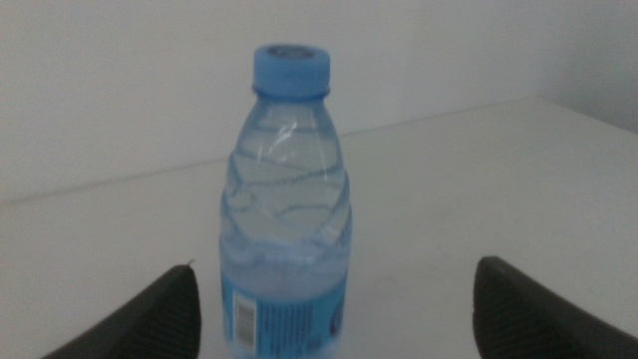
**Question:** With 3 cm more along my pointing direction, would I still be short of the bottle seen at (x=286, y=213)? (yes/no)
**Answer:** yes

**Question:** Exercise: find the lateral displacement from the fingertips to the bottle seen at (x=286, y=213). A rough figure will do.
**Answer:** 2 cm left

